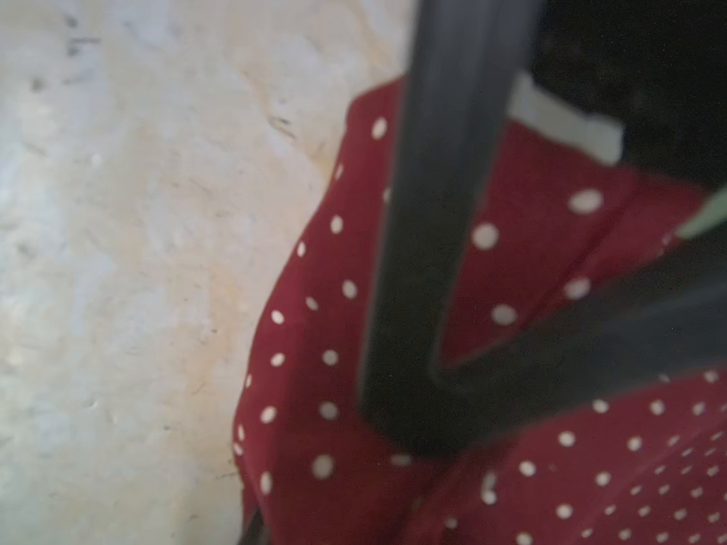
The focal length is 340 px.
### Tell me how far into the scene the spot at pixel (124, 48) sits, measured from the camera.
78 millimeters

### As seen in the photo, which lies farther from the camera: the spot at pixel (302, 237) or the spot at pixel (408, 536)?
the spot at pixel (302, 237)

### Give an estimate of the distance between the spot at pixel (166, 147) and the spot at pixel (302, 237).
40 millimeters

### If I'm looking through this camera, how far away is the spot at pixel (166, 147)?
81 millimeters

